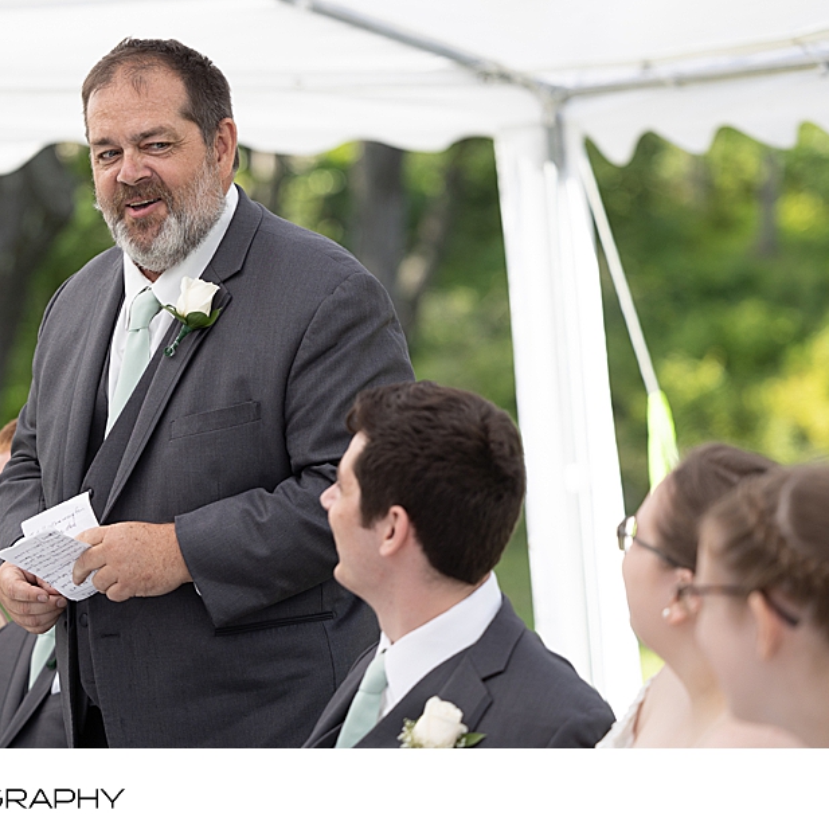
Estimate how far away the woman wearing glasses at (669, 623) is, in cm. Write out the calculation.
Edge pixels: (703, 444), (702, 747)
Real size ≈ 30.7 cm
Apparent size = √((703 - 702)² + (747 - 444)²) = 303 px
Focal length ≈ 4020 px
Distance from the camera = focal length × real size / apparent size = 4020 × 30.7 / 303 = 407.3 cm
